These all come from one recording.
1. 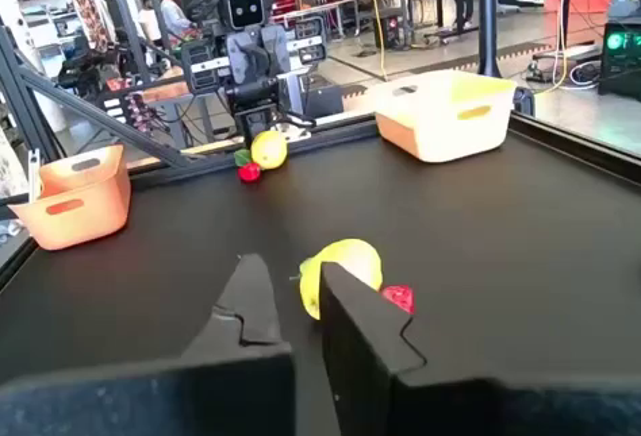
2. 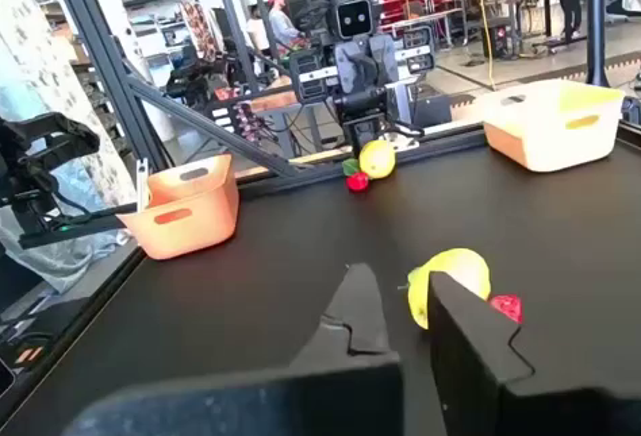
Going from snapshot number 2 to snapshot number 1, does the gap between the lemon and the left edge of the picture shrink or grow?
shrink
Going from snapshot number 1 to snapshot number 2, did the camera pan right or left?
left
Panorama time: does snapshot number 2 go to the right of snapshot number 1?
no
